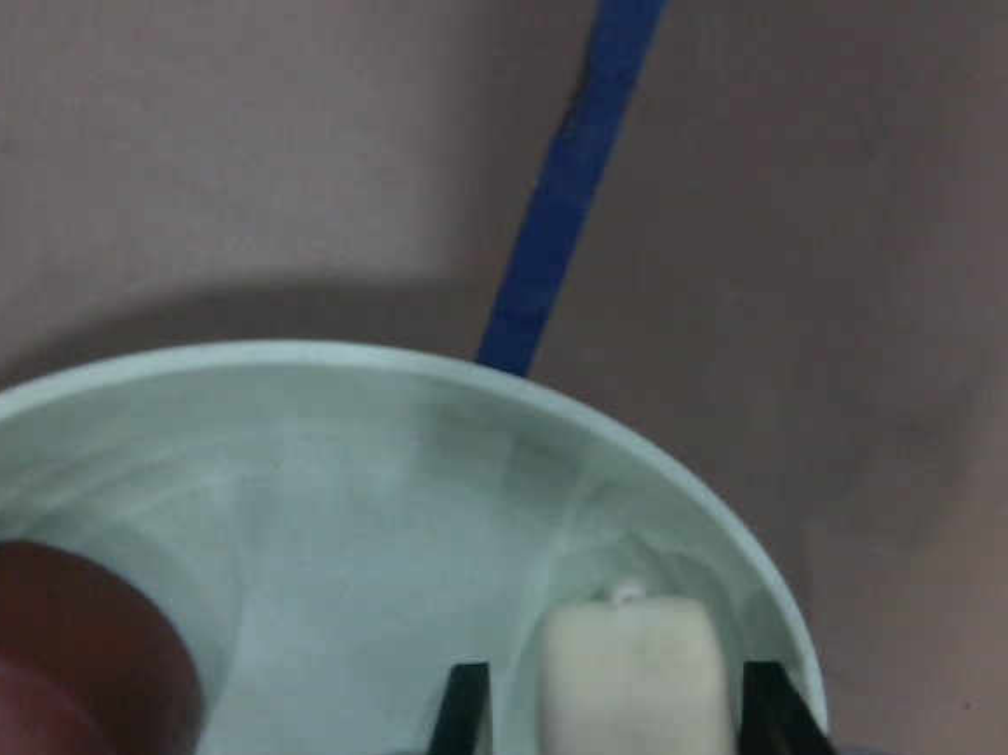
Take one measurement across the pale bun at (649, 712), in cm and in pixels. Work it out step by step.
True size ≈ 3.4 cm
Edges: (538, 712), (732, 712)
Size in the image = 732 - 538 = 194 px
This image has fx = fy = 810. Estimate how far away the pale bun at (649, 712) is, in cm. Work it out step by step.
Depth = focal length * true size / size in the image = 810 * 3.4 / 194 = 14.2 cm
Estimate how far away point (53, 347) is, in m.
0.13
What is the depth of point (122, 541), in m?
0.14
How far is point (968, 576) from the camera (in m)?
0.19
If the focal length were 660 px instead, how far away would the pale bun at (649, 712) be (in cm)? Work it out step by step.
Depth = focal length * true size / size in the image = 660 * 3.4 / 194 = 11.6 cm
